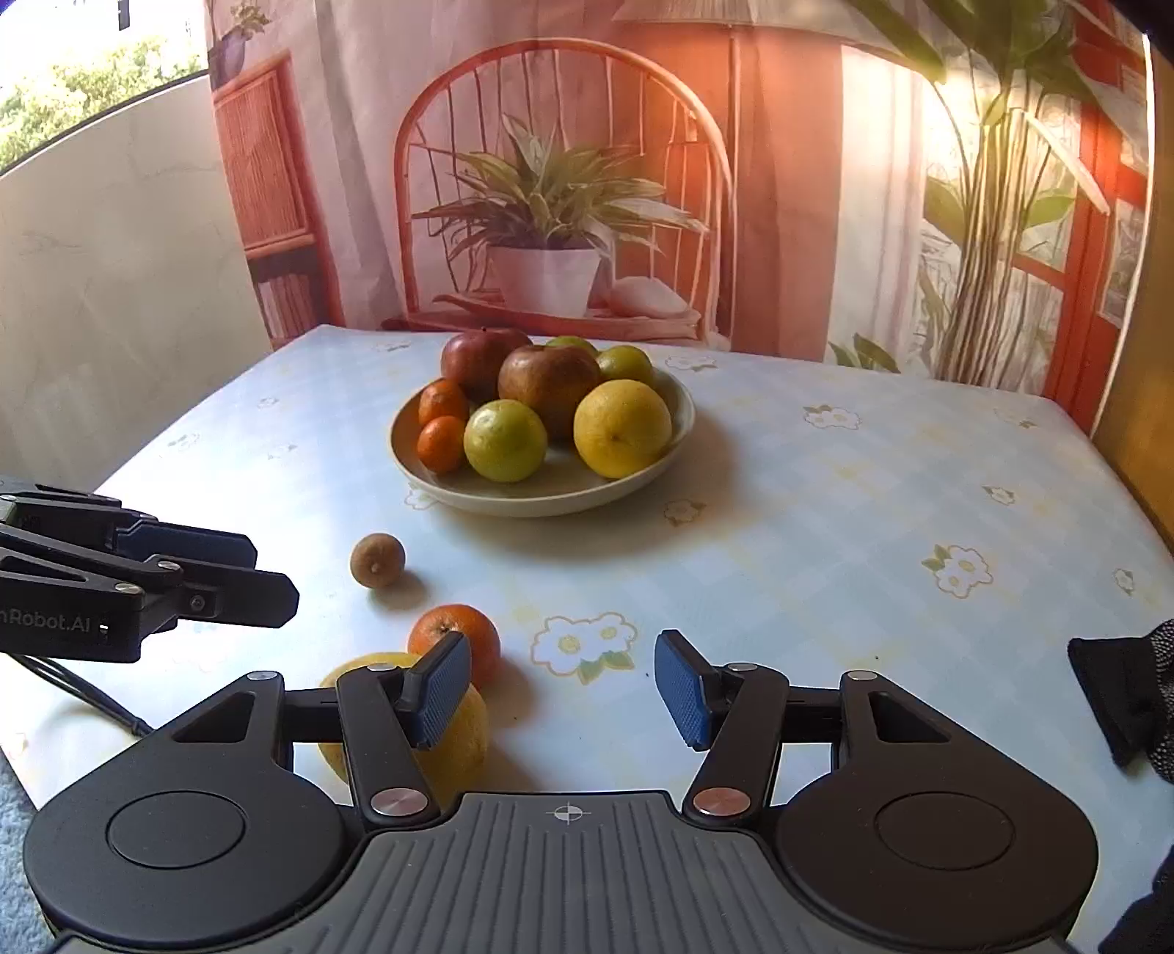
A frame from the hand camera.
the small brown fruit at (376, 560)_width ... 1.1 in
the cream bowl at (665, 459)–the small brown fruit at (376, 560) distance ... 6.4 in
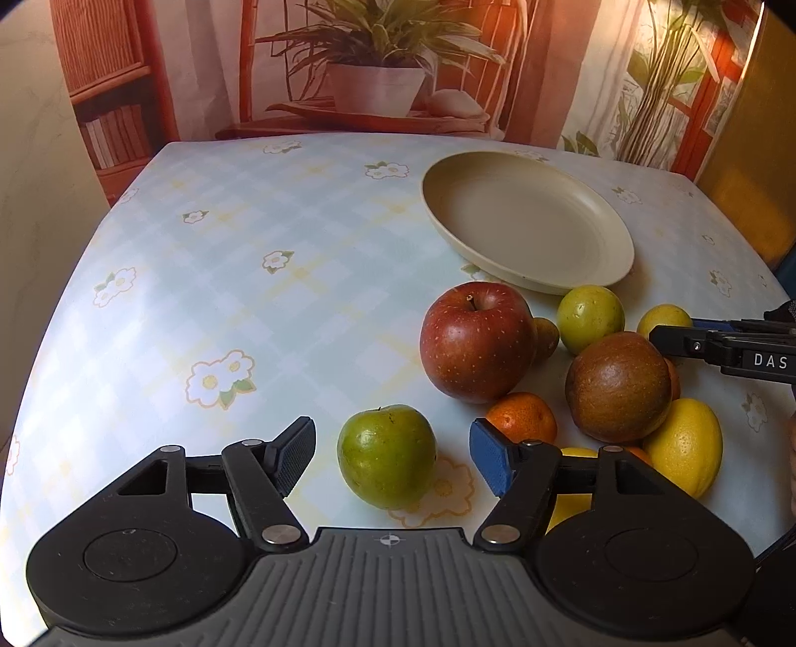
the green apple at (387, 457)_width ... 1.5 in
